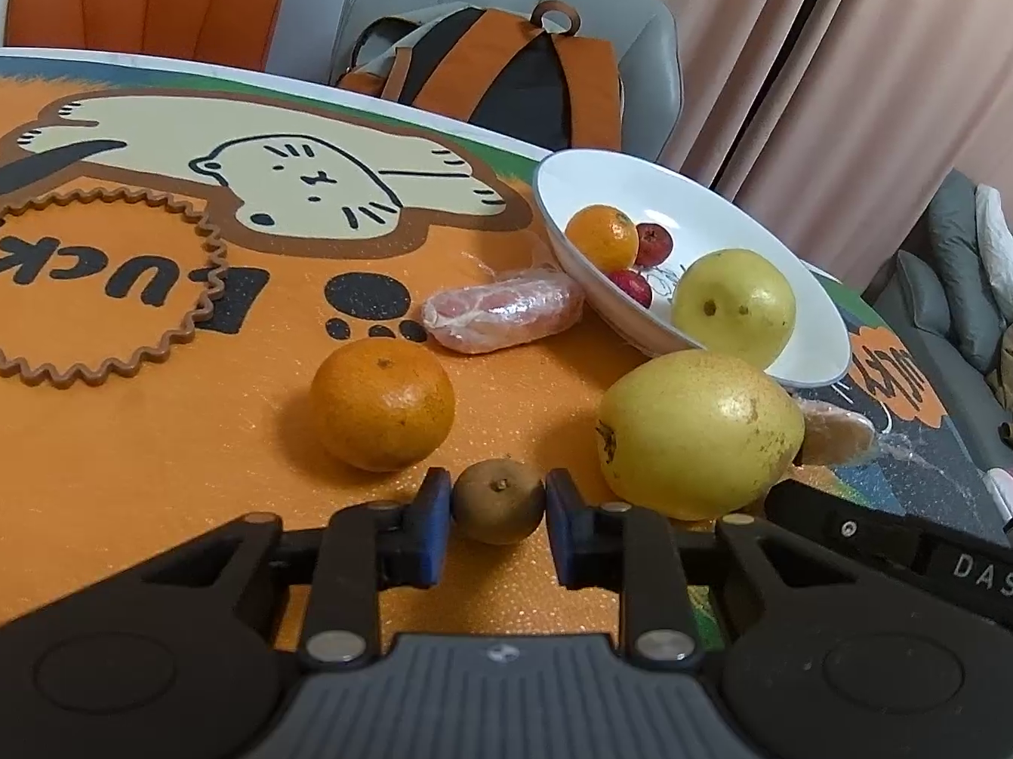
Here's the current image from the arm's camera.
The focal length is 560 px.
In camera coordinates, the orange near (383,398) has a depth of 6.1 inches.
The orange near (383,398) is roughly 1.7 inches across.
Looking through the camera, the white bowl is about 14.3 inches away.
